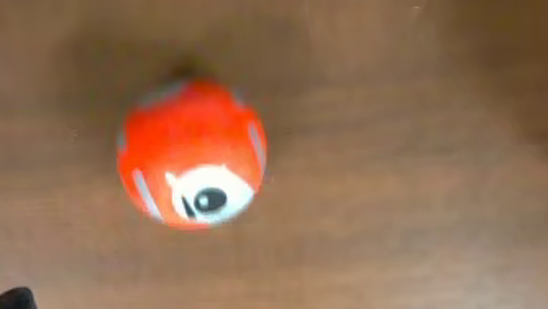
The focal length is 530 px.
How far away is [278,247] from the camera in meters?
0.260

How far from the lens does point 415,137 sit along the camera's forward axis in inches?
10.22

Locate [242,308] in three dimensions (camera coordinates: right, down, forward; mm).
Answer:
(-15, 74, 262)

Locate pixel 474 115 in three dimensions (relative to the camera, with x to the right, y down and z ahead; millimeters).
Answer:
(101, -19, 261)

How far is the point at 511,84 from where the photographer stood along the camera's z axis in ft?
0.854

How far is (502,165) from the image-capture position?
26.4 cm

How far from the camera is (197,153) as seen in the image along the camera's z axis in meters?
0.194

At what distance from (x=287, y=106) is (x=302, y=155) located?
0.025m

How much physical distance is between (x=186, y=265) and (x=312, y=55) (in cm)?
11.6

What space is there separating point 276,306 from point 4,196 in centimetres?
13.6

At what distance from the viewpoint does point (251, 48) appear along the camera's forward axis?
250 millimetres

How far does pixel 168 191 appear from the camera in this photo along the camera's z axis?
198 mm

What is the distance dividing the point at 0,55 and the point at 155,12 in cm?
7.1

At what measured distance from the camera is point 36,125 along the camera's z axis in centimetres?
24.7

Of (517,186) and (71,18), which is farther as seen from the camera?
(517,186)

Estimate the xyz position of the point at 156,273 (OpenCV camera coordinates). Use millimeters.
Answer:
(-55, 56, 257)

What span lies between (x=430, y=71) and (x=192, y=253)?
145 millimetres

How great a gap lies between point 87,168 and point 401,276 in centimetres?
15.9

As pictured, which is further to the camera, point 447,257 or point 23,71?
point 447,257

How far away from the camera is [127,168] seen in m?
0.206
